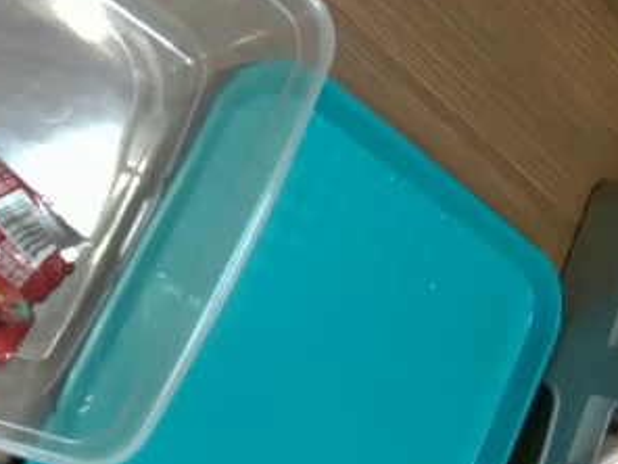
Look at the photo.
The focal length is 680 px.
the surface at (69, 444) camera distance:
219 millimeters.
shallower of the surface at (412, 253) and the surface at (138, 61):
The surface at (138, 61).
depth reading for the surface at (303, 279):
377 millimeters.
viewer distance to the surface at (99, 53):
312 millimeters.
